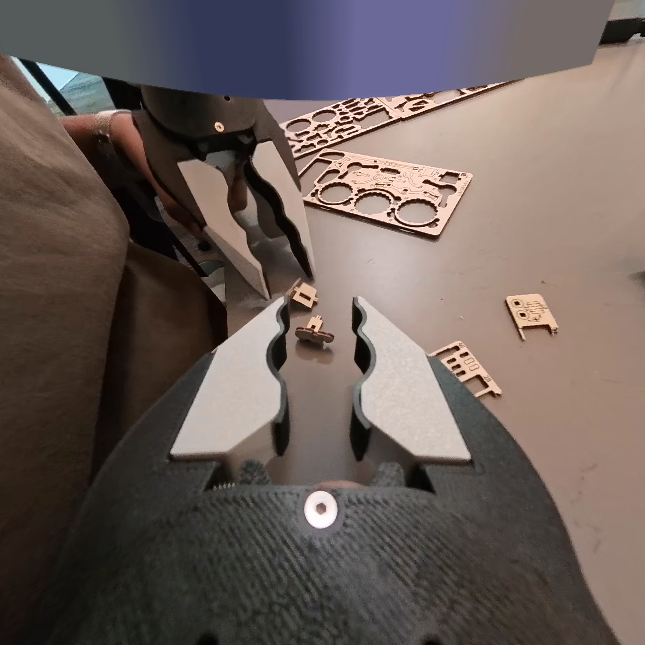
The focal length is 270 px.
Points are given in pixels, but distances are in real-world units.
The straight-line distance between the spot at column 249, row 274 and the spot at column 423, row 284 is 12.8 cm.
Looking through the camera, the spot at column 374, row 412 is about 7.3 cm away.
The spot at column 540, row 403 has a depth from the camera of 15.1 cm.
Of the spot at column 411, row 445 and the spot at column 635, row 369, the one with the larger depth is the spot at column 635, row 369.
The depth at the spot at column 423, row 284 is 20.3 cm.
